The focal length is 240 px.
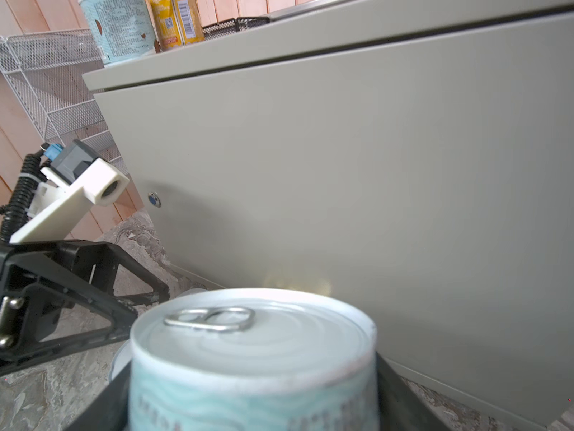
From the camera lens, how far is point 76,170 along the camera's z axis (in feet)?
0.554

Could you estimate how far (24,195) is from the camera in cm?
15.9

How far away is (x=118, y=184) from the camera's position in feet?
0.637

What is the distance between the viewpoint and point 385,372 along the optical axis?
3.50 inches

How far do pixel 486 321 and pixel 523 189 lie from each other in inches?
4.57

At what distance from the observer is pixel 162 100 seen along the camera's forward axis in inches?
9.70

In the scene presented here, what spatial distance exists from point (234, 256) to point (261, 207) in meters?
0.113

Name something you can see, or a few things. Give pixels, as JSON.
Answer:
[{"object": "pale blue can", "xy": [252, 355]}]

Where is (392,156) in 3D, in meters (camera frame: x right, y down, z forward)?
(0.073, -0.040, 0.184)

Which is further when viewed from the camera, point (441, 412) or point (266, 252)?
point (266, 252)

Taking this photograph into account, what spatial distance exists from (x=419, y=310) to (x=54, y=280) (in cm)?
29.8

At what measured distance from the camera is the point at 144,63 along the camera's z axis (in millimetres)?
229

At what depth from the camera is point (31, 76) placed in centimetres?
42.3

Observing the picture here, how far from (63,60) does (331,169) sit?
0.649 metres

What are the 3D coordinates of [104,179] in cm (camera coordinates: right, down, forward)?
(-14.9, -2.8, 17.7)

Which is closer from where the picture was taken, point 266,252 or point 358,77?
point 358,77

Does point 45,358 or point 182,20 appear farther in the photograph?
point 182,20

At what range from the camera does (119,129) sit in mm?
308
